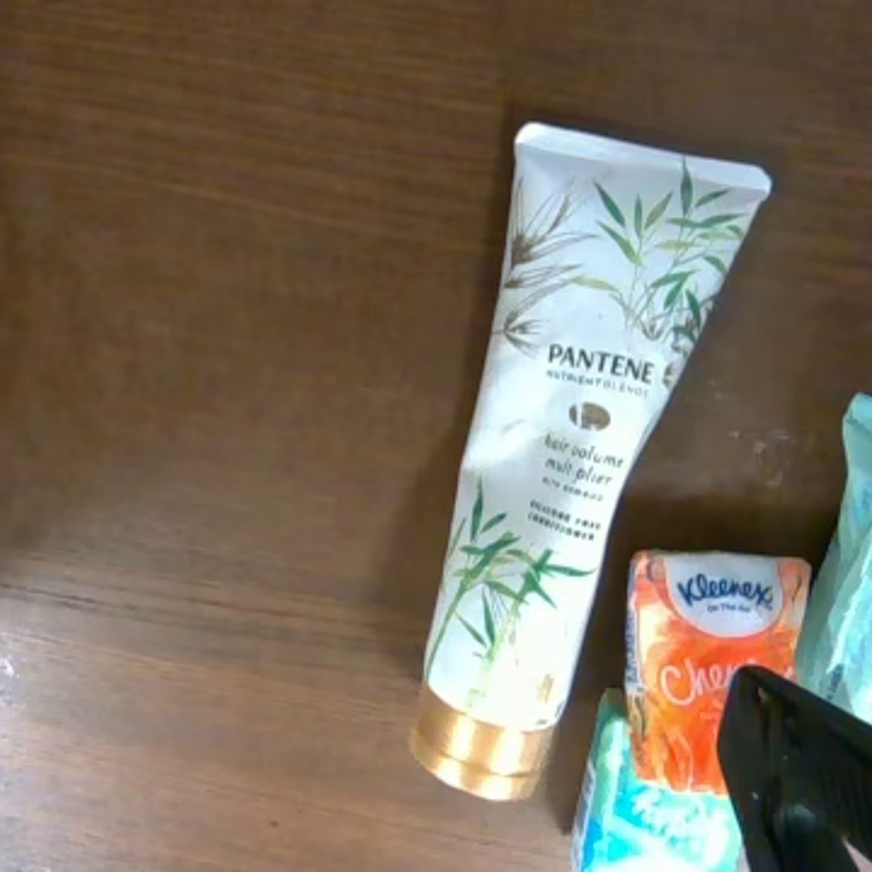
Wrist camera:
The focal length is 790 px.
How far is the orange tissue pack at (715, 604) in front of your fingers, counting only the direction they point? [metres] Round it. ~0.13 m
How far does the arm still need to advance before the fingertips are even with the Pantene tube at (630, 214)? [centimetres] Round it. ~17 cm
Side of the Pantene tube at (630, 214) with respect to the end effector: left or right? right
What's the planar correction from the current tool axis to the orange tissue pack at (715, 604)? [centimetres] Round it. right: 12 cm, down: 9 cm
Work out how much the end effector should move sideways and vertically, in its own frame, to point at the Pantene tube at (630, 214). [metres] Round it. right: 0.09 m, up: 0.03 m
